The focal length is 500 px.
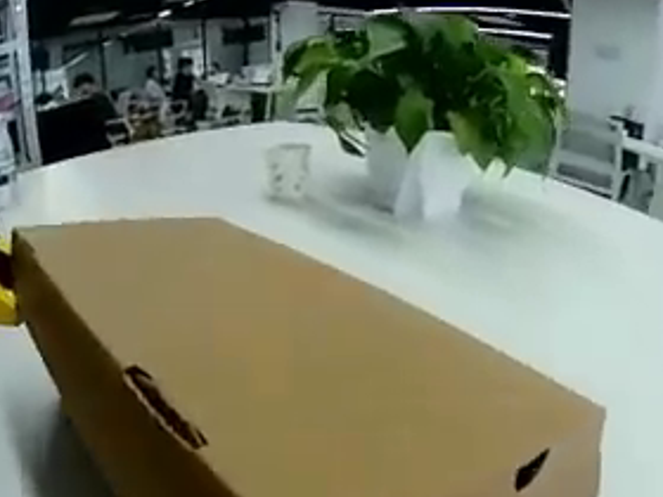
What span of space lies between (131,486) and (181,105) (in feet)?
20.055

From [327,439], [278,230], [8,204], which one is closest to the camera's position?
[327,439]

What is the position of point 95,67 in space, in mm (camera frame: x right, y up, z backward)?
(-2942, 2586, -5803)

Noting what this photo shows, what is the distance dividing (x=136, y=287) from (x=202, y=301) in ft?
0.100

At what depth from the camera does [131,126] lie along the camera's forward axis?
5.231m

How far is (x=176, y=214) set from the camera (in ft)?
2.392

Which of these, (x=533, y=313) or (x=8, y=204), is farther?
(x=8, y=204)

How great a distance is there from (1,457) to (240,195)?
60.5 cm

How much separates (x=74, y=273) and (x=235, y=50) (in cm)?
698.0

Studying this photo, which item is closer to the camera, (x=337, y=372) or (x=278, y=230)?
(x=337, y=372)

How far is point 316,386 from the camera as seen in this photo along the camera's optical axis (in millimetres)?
131

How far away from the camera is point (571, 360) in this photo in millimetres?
373

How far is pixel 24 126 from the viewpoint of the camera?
1.775 metres

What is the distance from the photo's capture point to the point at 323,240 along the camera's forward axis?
1.981 feet

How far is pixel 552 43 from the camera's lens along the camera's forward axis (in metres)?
5.322

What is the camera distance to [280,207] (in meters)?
0.743

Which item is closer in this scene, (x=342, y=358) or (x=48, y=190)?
(x=342, y=358)

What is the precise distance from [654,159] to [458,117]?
2824mm

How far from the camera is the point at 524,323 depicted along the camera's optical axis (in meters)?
0.428

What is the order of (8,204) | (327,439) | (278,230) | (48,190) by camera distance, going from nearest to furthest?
1. (327,439)
2. (278,230)
3. (8,204)
4. (48,190)

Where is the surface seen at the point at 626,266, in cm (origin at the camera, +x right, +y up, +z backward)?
(40.2, 0.2, -60.8)

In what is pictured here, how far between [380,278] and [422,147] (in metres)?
0.237

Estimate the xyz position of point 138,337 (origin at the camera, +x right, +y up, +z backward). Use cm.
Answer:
(-5.9, -2.5, -14.4)
